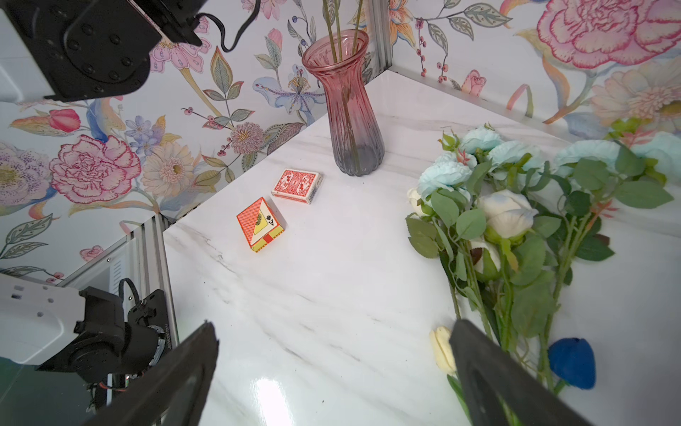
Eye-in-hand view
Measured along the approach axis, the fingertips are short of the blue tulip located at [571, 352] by 9.0 centimetres.
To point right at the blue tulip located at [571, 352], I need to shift 23.7 centimetres to the right and 14.2 centimetres down.
